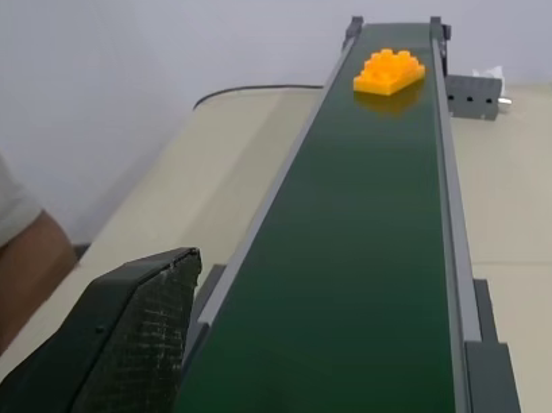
* **the point at [382, 267] z distance from camera:** 192 mm
* **the point at [402, 150] depth estimate:** 285 mm
* **the point at [50, 346] distance from viewpoint:** 69 mm
* **Euclidean distance the point at [363, 45] to the point at [170, 296]:** 517 mm
* **the point at [289, 321] or the point at [363, 45] in front:** the point at [289, 321]
* **real distance the point at [402, 150] to the point at [344, 249]:** 101 mm
* **nearest to cam (the point at [170, 296]|the point at [344, 249]):** the point at [170, 296]
